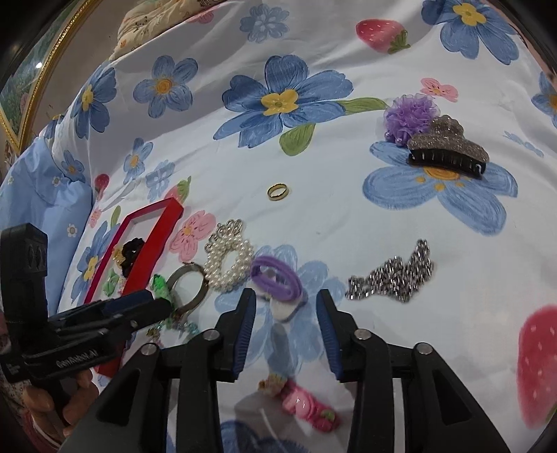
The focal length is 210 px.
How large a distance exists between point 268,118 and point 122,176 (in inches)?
18.92

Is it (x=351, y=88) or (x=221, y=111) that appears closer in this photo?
(x=351, y=88)

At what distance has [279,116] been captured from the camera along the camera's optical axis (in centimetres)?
34.1

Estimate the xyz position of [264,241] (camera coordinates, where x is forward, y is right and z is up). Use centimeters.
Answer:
(20.2, -1.8, -0.2)

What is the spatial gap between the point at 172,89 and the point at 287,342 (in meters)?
0.55

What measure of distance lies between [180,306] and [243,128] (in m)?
0.32

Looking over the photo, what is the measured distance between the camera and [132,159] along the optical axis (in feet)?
1.56

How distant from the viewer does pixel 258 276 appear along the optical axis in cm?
17.1

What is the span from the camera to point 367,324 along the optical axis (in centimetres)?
12.6

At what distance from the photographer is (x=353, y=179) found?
0.662 ft

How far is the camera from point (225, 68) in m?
0.35

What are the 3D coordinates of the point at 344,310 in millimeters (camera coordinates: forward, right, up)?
(140, 43, -50)

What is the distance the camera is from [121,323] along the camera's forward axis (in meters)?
0.11

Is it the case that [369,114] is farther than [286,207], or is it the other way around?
[369,114]

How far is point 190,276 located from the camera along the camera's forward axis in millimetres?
220

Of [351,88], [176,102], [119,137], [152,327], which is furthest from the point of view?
[119,137]

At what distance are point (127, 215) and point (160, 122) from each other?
248 millimetres

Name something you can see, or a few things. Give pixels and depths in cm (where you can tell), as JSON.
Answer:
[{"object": "purple hair tie", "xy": [279, 278]}, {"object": "purple pom flower", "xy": [409, 114], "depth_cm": 18.8}, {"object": "pink hair clip", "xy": [306, 405], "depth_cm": 9.8}, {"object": "silver chain", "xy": [393, 275]}]
